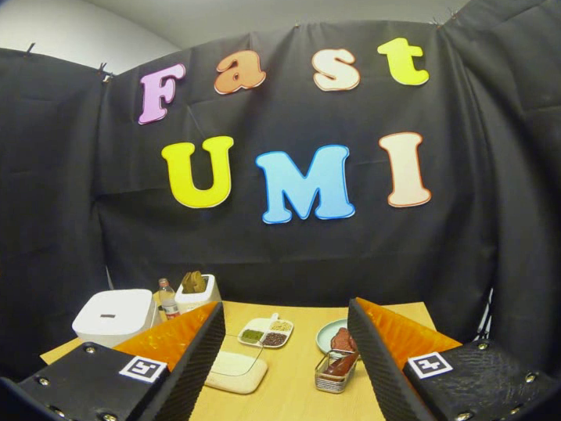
**Question:** I'd like the distance from the camera to the pale plate seen at <328, 336>. [millimeters]
**Answer:** ~653 mm

**Question:** distance camera the small bottle seen at <164, 299>
[millimeters]
**Answer:** ~710 mm

**Question:** distance from camera to the rice cooker seen at <115, 317>? [millimeters]
**Answer:** ~523 mm

**Question:** From this vantage point, how far off is the metal holder seen at <336, 371>? [millimeters]
**Answer:** ~407 mm

